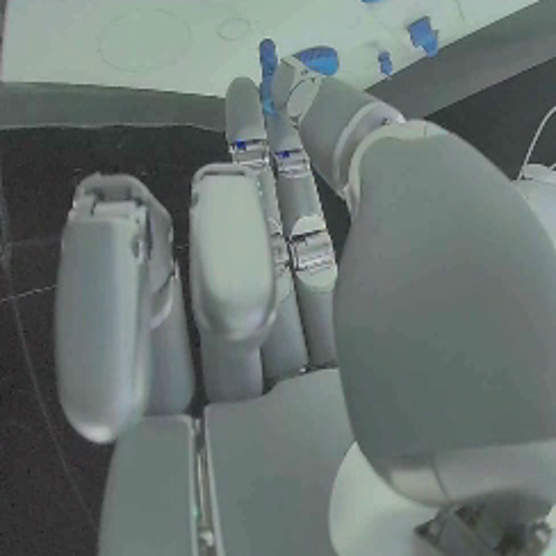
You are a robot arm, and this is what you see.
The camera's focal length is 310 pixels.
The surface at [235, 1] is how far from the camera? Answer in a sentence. Along the camera's viewing axis, the surface at [235, 1] is 15.9 cm out.
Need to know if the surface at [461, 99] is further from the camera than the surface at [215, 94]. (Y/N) Y
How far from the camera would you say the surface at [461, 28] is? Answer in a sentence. The picture puts the surface at [461, 28] at a depth of 24.3 cm.
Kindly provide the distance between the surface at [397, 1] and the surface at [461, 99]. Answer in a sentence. distance from the surface at [397, 1] to the surface at [461, 99] is roughly 59.1 cm
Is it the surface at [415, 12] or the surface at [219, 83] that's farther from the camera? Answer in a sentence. In terms of distance to the camera, between the surface at [415, 12] and the surface at [219, 83] the larger belongs to the surface at [219, 83].
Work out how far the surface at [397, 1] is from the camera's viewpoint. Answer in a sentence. The estimated depth of the surface at [397, 1] from the camera is 18.5 cm.
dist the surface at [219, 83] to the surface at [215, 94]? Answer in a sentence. The distance of the surface at [219, 83] from the surface at [215, 94] is about 2.2 cm.
